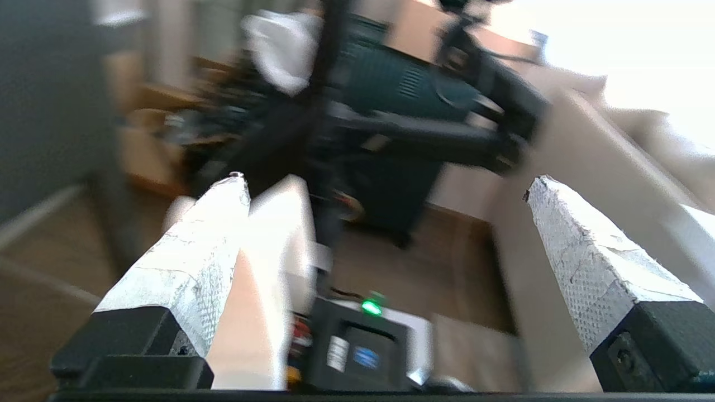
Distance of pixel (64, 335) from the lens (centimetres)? 81.4cm.
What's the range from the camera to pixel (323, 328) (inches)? 17.0in.
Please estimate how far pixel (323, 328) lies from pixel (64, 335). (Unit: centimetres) 75.3cm.
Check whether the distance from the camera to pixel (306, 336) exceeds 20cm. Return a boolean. True
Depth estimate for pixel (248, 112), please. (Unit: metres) 1.033m.
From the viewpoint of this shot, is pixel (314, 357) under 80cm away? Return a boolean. True
